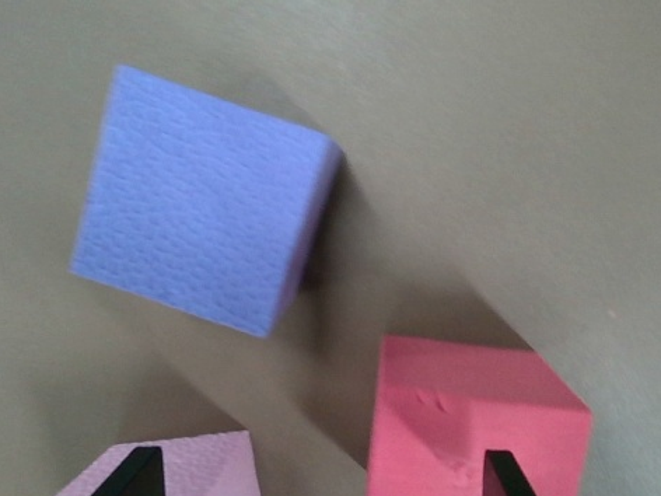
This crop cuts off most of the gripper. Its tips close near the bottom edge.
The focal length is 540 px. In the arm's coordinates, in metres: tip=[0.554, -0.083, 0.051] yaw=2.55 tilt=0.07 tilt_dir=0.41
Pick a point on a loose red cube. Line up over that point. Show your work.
Loose red cube: at (471, 472)
Spot straight below the gripper: (337, 407)
Gap right in the picture ≈ 0.044 m
Gap up in the picture ≈ 0.003 m
Picture right, in the arm's axes = (cos(yaw), sin(yaw)) = (cos(2.55), sin(2.55)) = (-0.830, 0.558)
Picture up, in the arm's axes = (-sin(yaw), cos(yaw)) = (-0.558, -0.830)
Move = gap right × picture right + gap up × picture up = 0.044 × (-0.830, 0.558) + 0.003 × (-0.558, -0.830) = (-0.038, 0.022) m
Goal = tip + move = (0.554, -0.083) + (-0.038, 0.022) = (0.516, -0.061) m
Length of the move = √((-0.038)² + 0.022²) = 0.044 m
Lined up already (within 0.02 m)? 0.044 ≥ 0.02, so no
